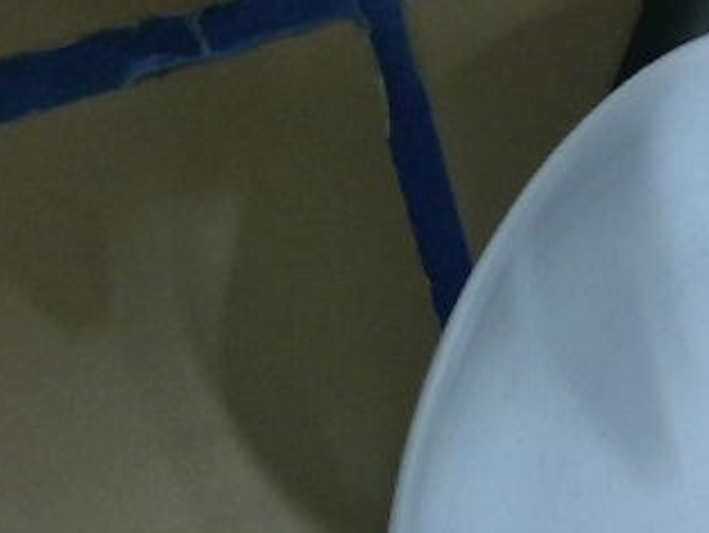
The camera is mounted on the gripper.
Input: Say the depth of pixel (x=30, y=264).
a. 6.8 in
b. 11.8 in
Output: a
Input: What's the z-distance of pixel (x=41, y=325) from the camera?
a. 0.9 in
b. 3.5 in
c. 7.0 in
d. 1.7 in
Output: c
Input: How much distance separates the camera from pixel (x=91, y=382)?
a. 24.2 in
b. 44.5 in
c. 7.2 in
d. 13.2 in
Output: c
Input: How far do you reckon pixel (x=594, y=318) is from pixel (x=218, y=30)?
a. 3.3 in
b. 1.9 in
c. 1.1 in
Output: a
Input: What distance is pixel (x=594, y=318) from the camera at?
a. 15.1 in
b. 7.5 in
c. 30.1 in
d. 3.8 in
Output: b
